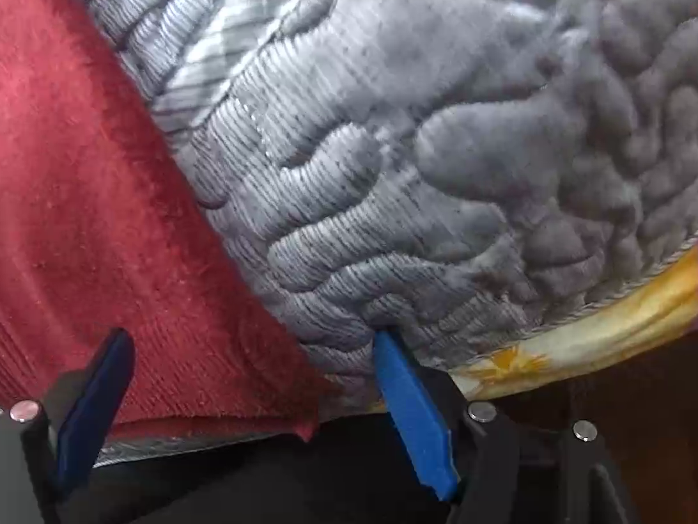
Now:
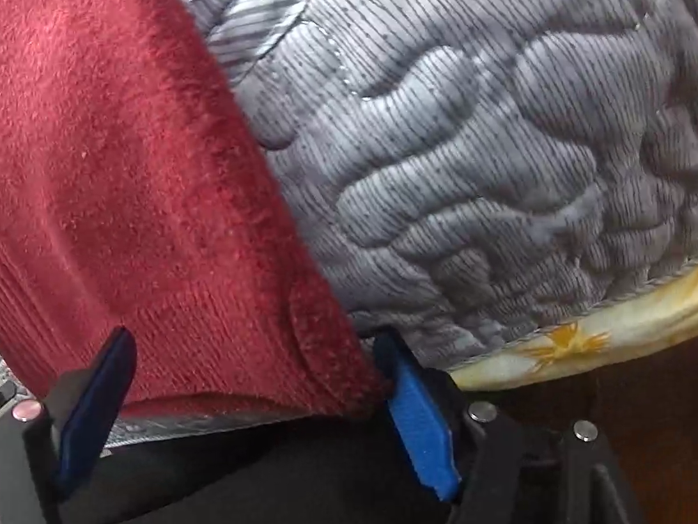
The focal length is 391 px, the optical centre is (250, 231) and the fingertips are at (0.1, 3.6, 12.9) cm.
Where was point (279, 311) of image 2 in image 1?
[231, 343]
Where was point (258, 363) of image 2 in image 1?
[218, 388]
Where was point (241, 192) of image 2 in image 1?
[187, 248]
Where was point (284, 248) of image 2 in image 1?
[228, 291]
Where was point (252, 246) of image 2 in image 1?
[200, 291]
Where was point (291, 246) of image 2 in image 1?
[230, 293]
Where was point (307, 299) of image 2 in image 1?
[253, 333]
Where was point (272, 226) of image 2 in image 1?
[216, 274]
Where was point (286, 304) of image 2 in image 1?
[236, 337]
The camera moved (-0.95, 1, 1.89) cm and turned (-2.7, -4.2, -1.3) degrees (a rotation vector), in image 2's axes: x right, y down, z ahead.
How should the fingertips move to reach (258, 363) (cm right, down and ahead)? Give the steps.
Same point in image 1: (218, 388)
Lens distortion: too large to triangulate
Depth ~ 12.4 cm
Right of the camera ~ 0.3 cm
Down from the camera ~ 4.4 cm
From the fingertips = (right, down, depth) - fingertips = (0.3, 4.4, 12.4) - (0.1, 3.6, 12.9) = (0.2, 0.8, -0.5) cm
Between the fingers? yes
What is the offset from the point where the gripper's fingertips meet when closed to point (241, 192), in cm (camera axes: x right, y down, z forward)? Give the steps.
Same point in image 1: (187, 248)
Lens distortion: small
With the camera's turn undone = (187, 248) rotated by (2.7, 4.2, 1.3) degrees = (216, 228)
Parallax in y = 228 - 192 = 36 px
Pixels from centre = 228 - 231 = -3 px
Depth = (focal length * move down - pixels from centre * move ahead) / parallax = (391 * 1 - (-3) * 1.89) / 36 = (391 - (-5.67)) / 36 = 396.67 / 36 = 11.0 cm
Right of the camera = (x - centre x) * depth / focal length = (241 - 250) * 11.0 / 391 = -0.3 cm
Down from the camera = (y - centre y) * depth / focal length = (192 - 231) * 11.0 / 391 = -1.1 cm
From the fingertips = (right, down, depth) - fingertips = (-0.3, -1.1, 11.0) - (0.1, 3.6, 12.9) = (-0.4, -4.7, -1.9) cm
Between the fingers? no
